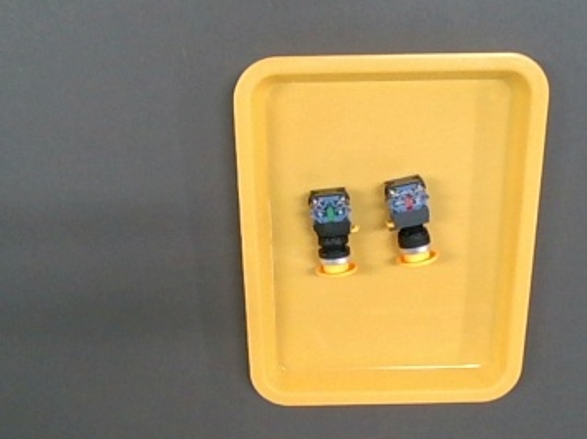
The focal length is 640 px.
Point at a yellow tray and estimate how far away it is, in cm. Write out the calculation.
Position in the image: (392, 333)
Edge pixels: (390, 55), (397, 403)
Apparent span = √((397 − 390)² + (403 − 55)²) = 348 px
Actual span ≈ 33.3 cm
Depth = focal length × actual span / apparent span = 640 × 33.3 / 348 = 61.2 cm
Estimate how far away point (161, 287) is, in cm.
63.1
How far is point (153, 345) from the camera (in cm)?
65.2
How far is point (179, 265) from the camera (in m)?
0.624
